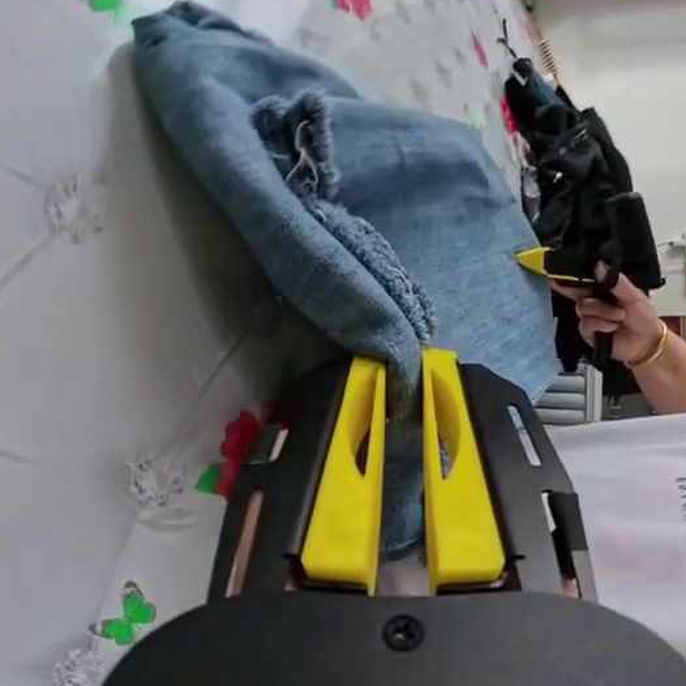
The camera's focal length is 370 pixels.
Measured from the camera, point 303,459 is 8.2 cm away.
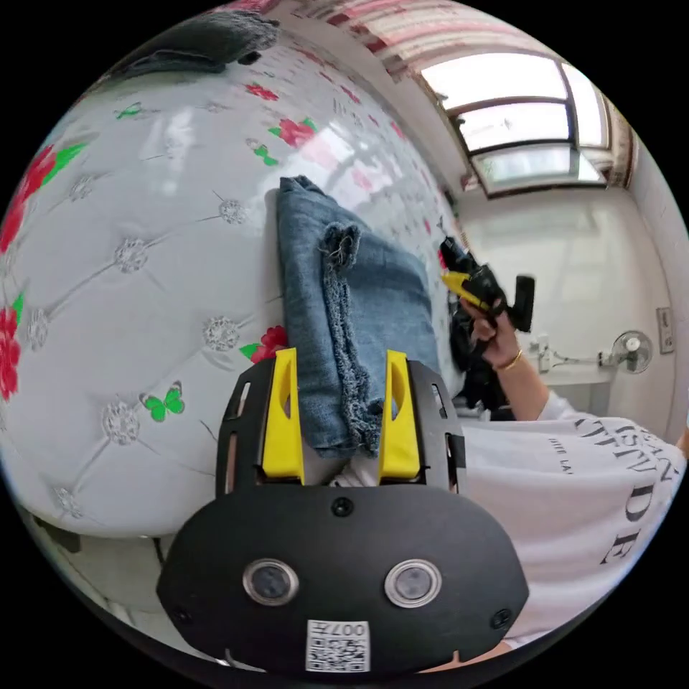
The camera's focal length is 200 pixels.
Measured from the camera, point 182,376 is 12.1 cm away.
